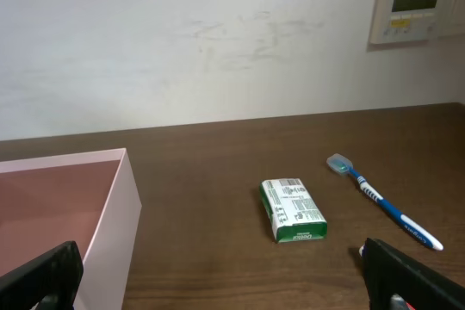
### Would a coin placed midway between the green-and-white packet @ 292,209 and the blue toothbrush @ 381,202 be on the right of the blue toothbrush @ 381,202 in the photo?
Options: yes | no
no

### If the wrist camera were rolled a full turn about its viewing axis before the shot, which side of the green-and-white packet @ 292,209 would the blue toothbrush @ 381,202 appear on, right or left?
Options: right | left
right

